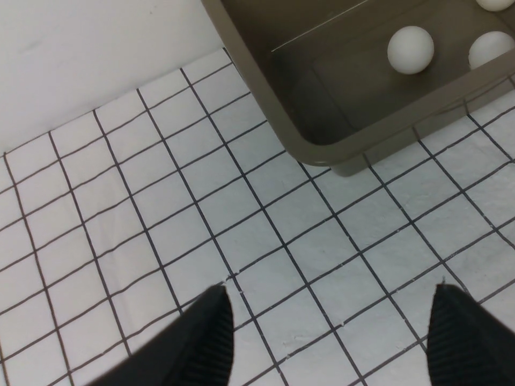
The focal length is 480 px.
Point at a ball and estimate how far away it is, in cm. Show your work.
Pixel: (411, 44)
Edge pixels: (410, 26), (410, 74)
Apparent size = 74 - 26 = 48 px
Actual size ≈ 3.9 cm
Distance = focal length * actual size / apparent size = 480 * 3.9 / 48 = 39.0 cm
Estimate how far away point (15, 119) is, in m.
0.440
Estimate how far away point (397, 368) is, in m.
0.331
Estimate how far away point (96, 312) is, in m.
0.377
